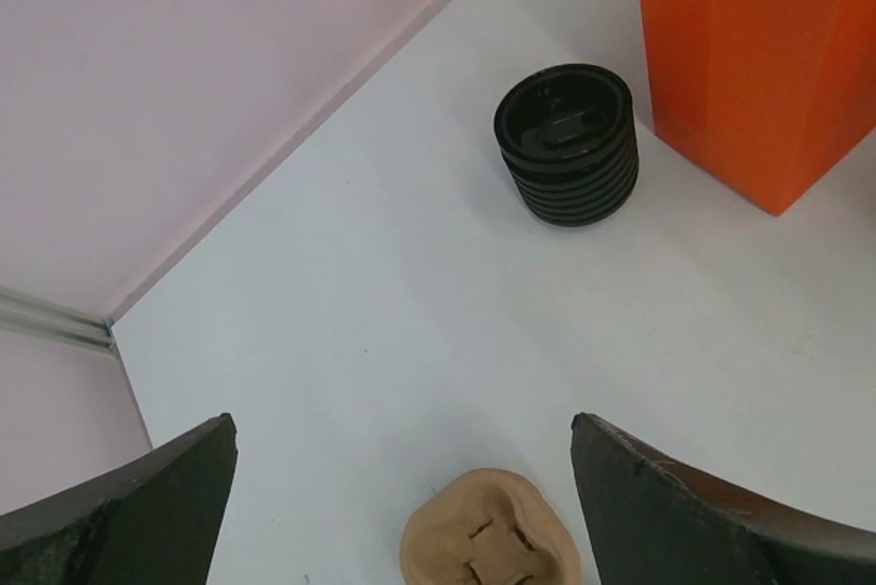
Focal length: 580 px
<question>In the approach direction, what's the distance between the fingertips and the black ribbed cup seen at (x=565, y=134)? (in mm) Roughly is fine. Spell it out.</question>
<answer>Two hundred ninety-two millimetres</answer>
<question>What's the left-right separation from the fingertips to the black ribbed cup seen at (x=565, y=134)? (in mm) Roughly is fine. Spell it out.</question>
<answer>Right: one hundred thirteen millimetres</answer>
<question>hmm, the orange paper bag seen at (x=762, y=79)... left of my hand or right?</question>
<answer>Right</answer>
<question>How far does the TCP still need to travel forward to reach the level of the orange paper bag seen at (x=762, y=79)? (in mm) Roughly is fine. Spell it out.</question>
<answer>Two hundred nineteen millimetres</answer>
